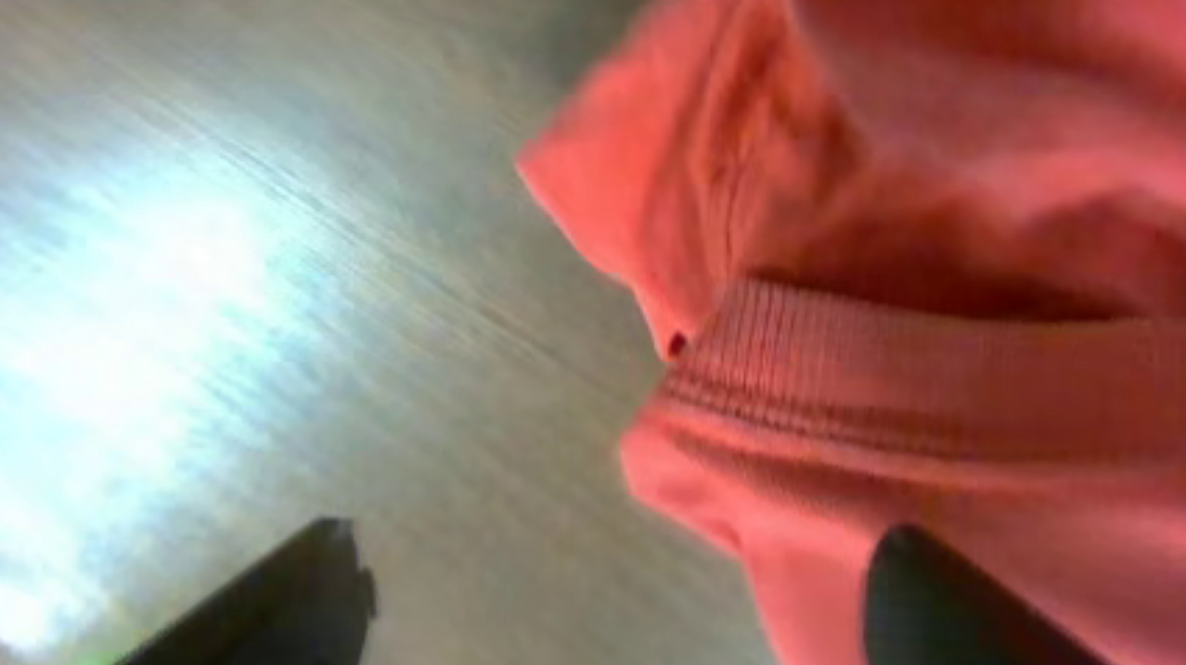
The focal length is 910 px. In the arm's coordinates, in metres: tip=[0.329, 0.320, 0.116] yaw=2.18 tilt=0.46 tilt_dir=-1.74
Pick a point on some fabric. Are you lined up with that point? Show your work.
Fabric: pixel (975, 285)
Spot straight below the gripper: (789, 332)
Error right in the image ≈ 0.038 m
Error up in the image ≈ 0.016 m
Image right, in the arm's axes = (cos(yaw), sin(yaw)) = (cos(2.18), sin(2.18)) = (-0.572, 0.820)
Image up, in the arm's axes = (-sin(yaw), cos(yaw)) = (-0.820, -0.572)
Move = error right × image right + error up × image up = 0.038 × (-0.572, 0.820) + 0.016 × (-0.820, -0.572) = (-0.035, 0.022) m
Target = tip + move = (0.329, 0.320) + (-0.035, 0.022) = (0.294, 0.342) m
Length of the move = √((-0.035)² + 0.022²) = 0.041 m
Lined up (within 0.02 m)? 0.041 ≥ 0.02, so no
